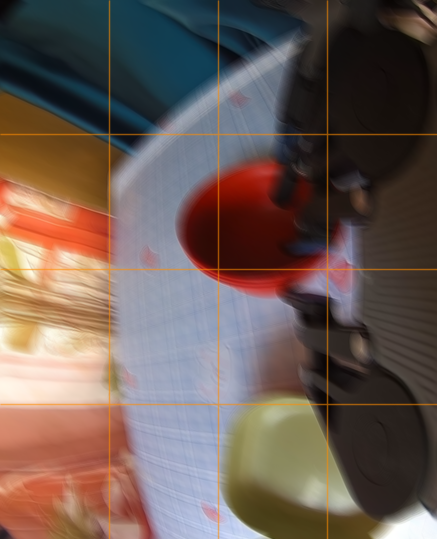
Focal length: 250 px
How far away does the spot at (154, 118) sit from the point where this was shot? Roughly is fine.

46 cm

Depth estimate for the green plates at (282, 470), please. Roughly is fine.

16 cm

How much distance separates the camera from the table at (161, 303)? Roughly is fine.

30 cm

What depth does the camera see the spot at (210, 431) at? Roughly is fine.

22 cm

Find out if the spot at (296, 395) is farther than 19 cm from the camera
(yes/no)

no

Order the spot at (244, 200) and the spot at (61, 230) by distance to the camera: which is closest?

the spot at (244, 200)

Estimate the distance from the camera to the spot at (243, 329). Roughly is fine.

22 cm

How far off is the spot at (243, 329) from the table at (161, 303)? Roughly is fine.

12 cm

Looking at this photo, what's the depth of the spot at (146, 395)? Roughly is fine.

29 cm

